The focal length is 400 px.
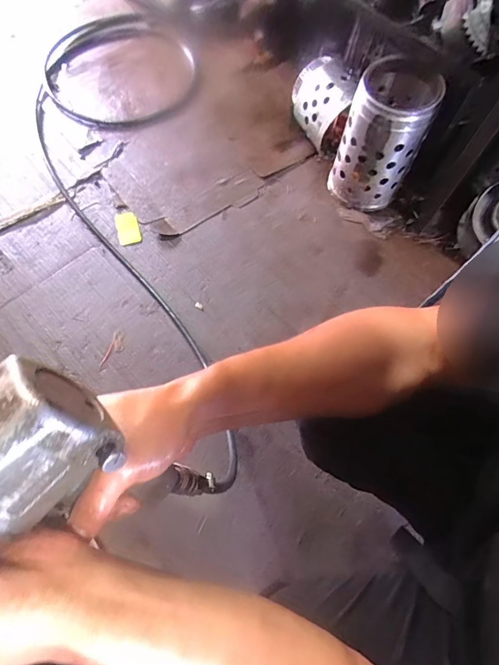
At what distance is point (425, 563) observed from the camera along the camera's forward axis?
0.455 m

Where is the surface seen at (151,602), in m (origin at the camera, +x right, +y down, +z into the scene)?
(-0.057, 0.158, 0.215)

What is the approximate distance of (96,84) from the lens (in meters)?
1.189

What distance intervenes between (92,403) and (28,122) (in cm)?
115.4

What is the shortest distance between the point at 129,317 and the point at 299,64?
0.810 metres

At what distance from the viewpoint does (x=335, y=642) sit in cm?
30.9

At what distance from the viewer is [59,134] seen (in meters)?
1.086

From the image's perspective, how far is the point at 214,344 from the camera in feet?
2.793

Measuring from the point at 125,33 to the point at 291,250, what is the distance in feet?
2.794

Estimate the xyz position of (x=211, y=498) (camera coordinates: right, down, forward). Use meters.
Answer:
(-0.072, 0.318, 0.729)

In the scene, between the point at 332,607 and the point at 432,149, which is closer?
the point at 332,607

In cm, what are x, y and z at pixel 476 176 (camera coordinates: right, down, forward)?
(49.6, -33.6, 97.6)

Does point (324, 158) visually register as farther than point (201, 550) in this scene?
Yes

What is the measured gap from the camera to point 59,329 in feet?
2.764

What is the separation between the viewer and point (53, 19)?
144.7cm

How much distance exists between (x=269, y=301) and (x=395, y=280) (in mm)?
290

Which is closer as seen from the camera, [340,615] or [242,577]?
[340,615]

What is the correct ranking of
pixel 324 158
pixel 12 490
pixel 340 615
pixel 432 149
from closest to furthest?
1. pixel 12 490
2. pixel 340 615
3. pixel 432 149
4. pixel 324 158

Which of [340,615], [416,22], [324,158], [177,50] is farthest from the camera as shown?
[177,50]

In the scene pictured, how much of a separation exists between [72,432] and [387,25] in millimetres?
964

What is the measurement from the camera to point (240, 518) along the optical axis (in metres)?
0.727

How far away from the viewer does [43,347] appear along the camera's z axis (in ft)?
2.710

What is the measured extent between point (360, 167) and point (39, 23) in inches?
52.29
